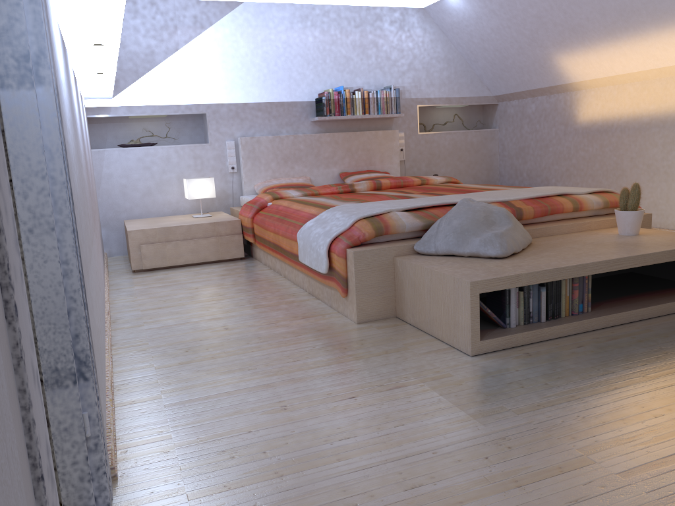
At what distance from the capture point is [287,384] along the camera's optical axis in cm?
214

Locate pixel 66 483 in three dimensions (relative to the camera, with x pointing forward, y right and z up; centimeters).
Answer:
(139, -64, -55)

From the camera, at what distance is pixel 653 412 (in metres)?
1.77

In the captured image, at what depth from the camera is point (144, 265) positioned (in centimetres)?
443

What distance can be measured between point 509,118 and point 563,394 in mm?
4953

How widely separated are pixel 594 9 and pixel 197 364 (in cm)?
403

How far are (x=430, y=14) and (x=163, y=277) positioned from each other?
3880mm

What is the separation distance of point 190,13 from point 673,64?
3.97 metres

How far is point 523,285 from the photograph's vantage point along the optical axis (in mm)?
2358

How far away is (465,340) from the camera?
7.68ft

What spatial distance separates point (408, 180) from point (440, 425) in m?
3.42

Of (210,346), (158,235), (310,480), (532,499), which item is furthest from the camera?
(158,235)

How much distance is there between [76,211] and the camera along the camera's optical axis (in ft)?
5.41

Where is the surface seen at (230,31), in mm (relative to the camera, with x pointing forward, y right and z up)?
(5327, -976, 2021)

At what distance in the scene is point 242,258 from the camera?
15.7 ft

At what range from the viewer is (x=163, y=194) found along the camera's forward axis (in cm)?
532

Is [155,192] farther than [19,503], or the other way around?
[155,192]

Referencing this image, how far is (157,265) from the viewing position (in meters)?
4.46

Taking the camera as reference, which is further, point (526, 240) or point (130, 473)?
point (526, 240)

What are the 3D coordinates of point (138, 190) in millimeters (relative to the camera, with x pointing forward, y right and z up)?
(5230, -1784, 563)

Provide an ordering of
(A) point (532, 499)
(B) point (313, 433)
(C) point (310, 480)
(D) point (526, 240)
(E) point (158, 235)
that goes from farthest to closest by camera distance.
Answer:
(E) point (158, 235), (D) point (526, 240), (B) point (313, 433), (C) point (310, 480), (A) point (532, 499)

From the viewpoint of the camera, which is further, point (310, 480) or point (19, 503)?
point (310, 480)

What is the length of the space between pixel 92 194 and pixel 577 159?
425 cm
